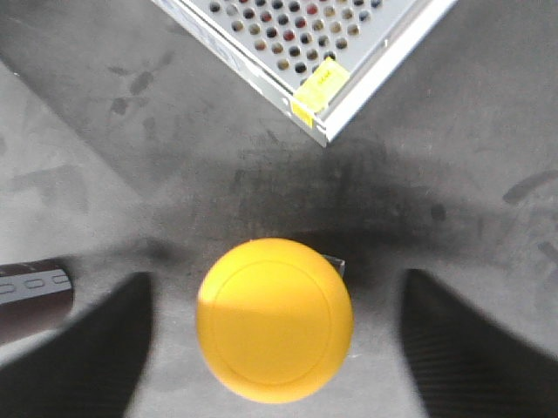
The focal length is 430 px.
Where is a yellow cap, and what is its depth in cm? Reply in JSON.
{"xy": [275, 313], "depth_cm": 11.0}
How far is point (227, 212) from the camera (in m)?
0.19
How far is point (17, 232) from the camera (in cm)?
19.9
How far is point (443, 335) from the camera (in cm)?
9.1
